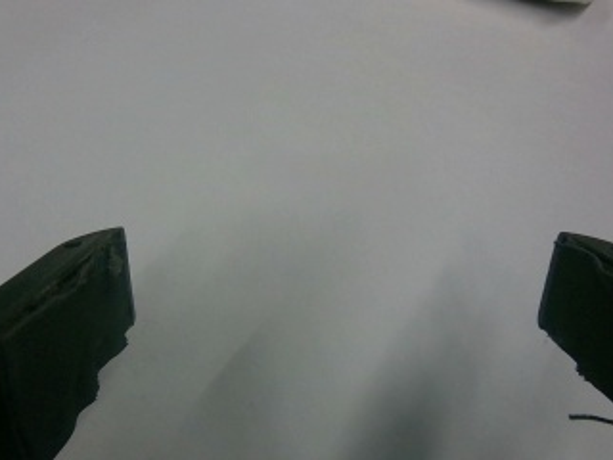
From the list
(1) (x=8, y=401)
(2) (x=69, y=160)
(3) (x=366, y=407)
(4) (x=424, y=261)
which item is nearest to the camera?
(1) (x=8, y=401)

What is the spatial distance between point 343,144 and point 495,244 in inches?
2.72

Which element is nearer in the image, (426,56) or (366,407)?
(366,407)

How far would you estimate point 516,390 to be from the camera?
12.2 centimetres

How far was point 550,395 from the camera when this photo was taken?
122 millimetres

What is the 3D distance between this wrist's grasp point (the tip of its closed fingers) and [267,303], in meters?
0.032

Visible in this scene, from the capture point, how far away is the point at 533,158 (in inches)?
6.72

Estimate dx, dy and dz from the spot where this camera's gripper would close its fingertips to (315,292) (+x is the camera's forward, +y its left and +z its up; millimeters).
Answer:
(23, 4, -13)

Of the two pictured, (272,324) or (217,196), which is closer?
(272,324)

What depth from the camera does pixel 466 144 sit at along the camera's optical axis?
174mm

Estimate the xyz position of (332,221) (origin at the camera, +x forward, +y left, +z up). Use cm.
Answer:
(15.1, -0.9, 0.3)

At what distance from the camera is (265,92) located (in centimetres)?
18.8

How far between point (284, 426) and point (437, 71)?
0.170 m

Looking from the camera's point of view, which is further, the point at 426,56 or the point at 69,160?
the point at 426,56

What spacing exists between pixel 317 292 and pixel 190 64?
5.15 inches

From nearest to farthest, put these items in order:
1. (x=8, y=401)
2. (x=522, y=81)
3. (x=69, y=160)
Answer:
1. (x=8, y=401)
2. (x=69, y=160)
3. (x=522, y=81)

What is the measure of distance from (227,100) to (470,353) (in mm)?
140

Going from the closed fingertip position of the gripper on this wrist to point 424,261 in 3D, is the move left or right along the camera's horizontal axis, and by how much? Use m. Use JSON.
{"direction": "right", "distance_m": 0.033}

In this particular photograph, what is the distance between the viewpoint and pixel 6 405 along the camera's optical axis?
5.6 centimetres

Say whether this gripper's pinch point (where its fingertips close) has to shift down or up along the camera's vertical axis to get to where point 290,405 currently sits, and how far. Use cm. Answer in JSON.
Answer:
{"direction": "down", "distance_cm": 4.2}

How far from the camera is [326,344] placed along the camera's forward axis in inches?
5.02

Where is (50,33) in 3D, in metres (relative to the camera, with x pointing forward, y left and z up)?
(0.210, 0.132, 0.101)

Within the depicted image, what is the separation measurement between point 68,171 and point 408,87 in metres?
0.151

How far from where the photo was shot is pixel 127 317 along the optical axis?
0.277 feet

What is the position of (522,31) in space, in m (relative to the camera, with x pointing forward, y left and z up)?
(0.220, -0.114, 0.105)

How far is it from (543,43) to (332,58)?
11.0 cm

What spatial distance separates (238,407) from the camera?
4.60 inches
